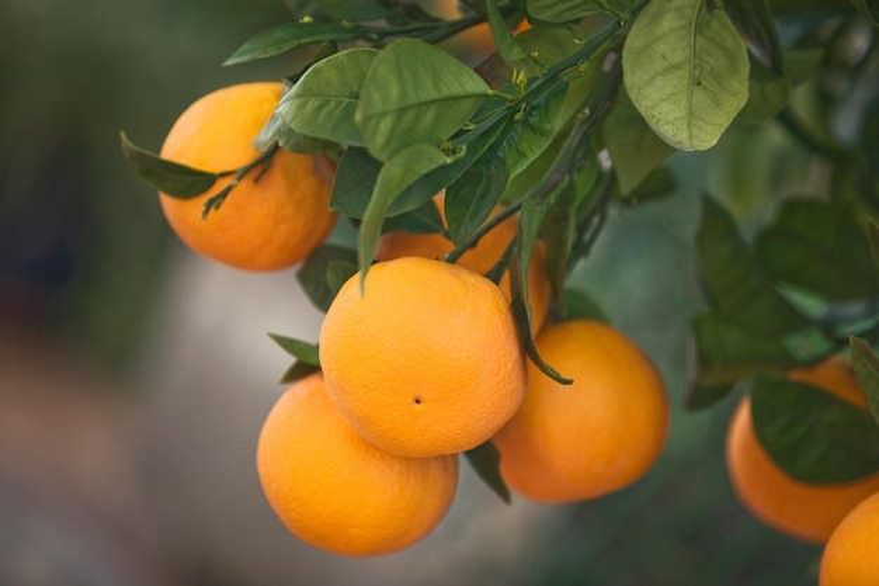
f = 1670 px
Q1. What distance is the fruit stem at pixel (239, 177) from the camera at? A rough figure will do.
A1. 26in or so.

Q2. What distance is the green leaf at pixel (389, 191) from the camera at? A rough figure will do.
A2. 21in or so.

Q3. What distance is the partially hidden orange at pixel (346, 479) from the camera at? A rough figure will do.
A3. 25in or so.

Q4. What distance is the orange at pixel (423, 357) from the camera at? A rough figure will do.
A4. 23in or so.

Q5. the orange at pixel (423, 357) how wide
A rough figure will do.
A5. About 3in.

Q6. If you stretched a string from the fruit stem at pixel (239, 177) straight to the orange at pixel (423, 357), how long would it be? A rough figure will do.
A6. That's roughly 5in.

